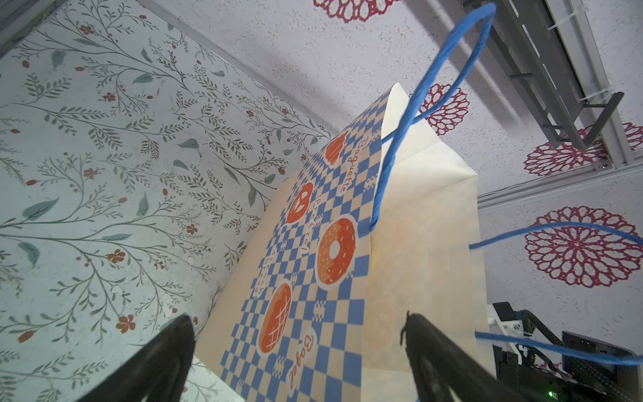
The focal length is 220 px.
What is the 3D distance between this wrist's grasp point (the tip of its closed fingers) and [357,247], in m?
0.064

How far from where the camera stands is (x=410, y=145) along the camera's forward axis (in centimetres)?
25.9

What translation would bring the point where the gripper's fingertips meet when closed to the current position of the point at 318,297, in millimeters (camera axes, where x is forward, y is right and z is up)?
(60, 12, -12)

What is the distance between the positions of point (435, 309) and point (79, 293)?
386mm

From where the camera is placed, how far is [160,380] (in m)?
0.066

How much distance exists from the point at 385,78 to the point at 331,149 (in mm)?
343

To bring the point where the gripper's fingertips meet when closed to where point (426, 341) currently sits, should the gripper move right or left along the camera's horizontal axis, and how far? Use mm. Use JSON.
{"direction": "right", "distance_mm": 43}

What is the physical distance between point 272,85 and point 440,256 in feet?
1.552

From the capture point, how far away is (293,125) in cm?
52.3

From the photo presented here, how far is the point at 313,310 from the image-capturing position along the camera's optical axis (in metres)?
0.152

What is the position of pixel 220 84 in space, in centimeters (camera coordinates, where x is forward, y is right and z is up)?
(44.4, -16.0, 21.2)

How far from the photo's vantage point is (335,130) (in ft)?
2.005

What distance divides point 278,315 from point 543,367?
49.0cm

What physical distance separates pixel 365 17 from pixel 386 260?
1.332 feet

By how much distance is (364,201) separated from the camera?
0.520 ft

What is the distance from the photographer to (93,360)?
0.798 feet

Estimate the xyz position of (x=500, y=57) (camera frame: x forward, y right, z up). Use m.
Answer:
(0.343, 0.303, 0.203)

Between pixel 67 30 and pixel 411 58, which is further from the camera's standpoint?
pixel 411 58

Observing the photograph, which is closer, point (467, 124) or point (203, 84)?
point (203, 84)

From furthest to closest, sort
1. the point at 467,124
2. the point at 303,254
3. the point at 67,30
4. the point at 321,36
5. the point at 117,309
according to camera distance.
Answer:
the point at 467,124 → the point at 321,36 → the point at 67,30 → the point at 117,309 → the point at 303,254

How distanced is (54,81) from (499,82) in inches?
30.63

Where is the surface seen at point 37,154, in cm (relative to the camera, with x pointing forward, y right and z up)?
(26.6, -31.4, 5.0)

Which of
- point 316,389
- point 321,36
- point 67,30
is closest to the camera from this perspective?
point 316,389

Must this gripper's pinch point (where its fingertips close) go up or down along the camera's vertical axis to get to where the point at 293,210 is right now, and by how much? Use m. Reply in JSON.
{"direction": "up", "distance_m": 0.038}

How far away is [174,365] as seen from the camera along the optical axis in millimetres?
72

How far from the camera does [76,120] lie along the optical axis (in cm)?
29.8

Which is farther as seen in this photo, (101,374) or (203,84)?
(203,84)
